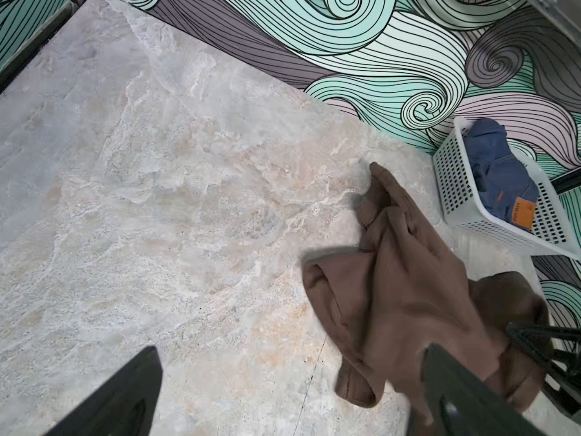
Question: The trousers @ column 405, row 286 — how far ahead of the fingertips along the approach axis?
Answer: 9.0 in

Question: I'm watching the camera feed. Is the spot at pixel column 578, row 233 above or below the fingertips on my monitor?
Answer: Above

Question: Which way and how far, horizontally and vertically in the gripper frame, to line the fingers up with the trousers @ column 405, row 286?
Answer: Right: 6.4 in, down: 7.3 in

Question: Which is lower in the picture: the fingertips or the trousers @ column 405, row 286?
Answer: The fingertips

